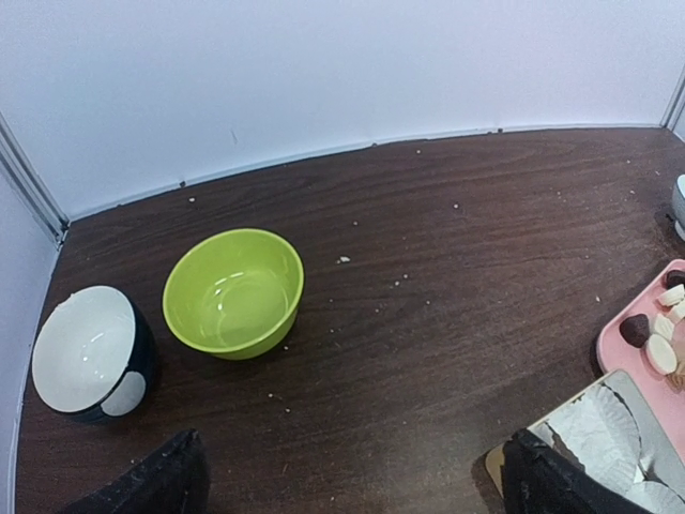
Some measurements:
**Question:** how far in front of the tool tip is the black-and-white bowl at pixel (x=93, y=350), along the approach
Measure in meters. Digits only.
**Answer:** 0.140

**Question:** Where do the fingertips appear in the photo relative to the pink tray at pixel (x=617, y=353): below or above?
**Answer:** below

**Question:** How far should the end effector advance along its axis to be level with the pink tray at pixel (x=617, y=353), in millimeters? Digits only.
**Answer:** 139

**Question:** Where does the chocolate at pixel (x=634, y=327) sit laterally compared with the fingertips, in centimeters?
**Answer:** right 25.1

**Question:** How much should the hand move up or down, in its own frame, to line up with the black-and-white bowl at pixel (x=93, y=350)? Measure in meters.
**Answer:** down 0.087

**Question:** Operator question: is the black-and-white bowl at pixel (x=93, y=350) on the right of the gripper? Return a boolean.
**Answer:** false

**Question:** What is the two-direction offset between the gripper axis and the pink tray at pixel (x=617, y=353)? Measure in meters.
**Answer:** right 0.232 / down 0.087

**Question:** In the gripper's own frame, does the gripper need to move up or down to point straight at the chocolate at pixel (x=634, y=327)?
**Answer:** down

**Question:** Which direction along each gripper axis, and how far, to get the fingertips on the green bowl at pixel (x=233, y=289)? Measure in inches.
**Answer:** left 4.2 / down 2.2 / forward 8.2

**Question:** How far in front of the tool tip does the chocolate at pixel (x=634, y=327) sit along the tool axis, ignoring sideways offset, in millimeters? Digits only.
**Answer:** 149

